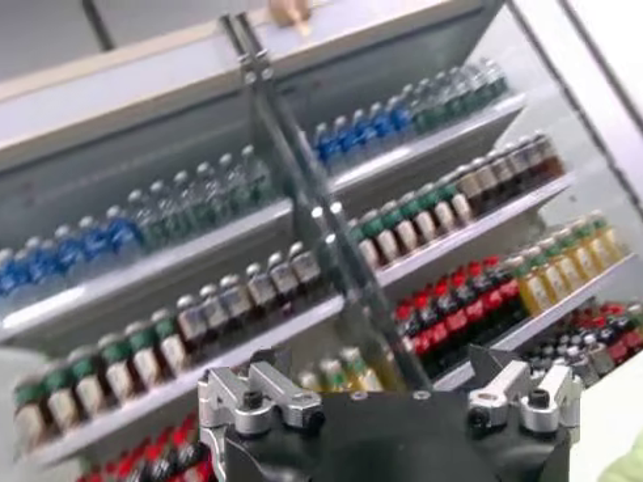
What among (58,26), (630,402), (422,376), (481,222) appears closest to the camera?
(630,402)

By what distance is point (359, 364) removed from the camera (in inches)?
48.52

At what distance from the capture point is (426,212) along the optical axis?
1.407 m

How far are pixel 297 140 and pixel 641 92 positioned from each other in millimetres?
2195

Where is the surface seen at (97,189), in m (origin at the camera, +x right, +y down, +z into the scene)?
(-0.697, -0.161, 1.407)

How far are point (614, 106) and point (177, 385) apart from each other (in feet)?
8.321

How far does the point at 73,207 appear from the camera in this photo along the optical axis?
143.2cm

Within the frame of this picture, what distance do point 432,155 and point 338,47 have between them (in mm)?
493

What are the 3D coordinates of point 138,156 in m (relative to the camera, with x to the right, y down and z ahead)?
(-0.561, -0.260, 1.376)

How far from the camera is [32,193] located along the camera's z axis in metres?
1.310

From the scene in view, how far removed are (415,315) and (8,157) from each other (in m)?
1.198

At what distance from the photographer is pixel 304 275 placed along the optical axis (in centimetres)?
129.6

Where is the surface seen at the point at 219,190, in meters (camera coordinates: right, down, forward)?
(-0.310, -0.154, 1.353)

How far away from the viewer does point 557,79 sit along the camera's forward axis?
4.675ft

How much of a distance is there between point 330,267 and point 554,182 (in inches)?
35.25

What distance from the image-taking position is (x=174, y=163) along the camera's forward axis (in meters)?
1.462

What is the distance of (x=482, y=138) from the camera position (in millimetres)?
1651

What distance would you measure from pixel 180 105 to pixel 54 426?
91.5cm

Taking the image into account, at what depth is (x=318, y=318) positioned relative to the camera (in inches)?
48.32

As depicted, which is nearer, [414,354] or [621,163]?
[414,354]

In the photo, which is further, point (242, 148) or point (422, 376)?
point (242, 148)

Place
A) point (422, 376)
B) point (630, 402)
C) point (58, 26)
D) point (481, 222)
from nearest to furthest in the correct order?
1. point (630, 402)
2. point (422, 376)
3. point (481, 222)
4. point (58, 26)

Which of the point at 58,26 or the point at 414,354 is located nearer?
the point at 414,354
